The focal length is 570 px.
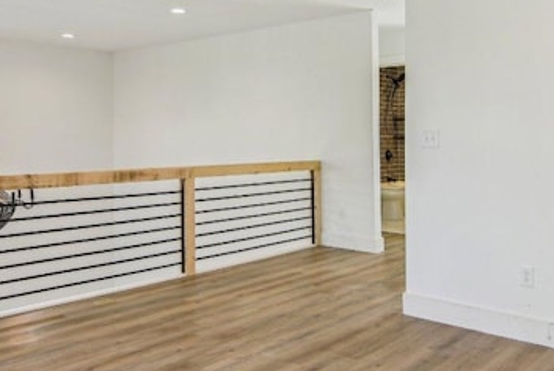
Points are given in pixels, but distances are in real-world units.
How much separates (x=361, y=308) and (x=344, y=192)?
211cm

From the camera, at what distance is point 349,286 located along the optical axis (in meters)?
4.39

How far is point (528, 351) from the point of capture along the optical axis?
3017 millimetres

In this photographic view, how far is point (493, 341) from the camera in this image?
316 cm

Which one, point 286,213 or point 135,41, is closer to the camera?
point 286,213

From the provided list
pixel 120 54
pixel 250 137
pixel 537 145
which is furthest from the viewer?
pixel 120 54

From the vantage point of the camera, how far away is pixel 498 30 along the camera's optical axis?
309 cm

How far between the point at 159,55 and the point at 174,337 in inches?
203

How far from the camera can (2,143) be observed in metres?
7.45

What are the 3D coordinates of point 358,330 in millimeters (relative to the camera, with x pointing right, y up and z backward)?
(488, -850, -3431)

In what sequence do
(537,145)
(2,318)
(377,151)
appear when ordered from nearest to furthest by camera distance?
(537,145)
(2,318)
(377,151)

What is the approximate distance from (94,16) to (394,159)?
12.9 feet

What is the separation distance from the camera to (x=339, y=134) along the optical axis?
5816 mm

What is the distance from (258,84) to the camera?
6497mm

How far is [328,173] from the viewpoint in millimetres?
5937

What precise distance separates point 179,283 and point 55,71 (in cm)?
459

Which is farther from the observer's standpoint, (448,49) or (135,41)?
(135,41)

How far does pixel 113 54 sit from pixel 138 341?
601cm

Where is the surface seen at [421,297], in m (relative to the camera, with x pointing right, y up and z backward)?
(0.90, -0.69, -3.58)

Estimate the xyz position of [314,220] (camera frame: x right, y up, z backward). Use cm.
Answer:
(40, -36, -603)

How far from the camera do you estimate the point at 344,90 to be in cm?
572

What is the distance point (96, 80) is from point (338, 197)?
4.35 m

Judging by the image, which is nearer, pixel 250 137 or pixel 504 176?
pixel 504 176
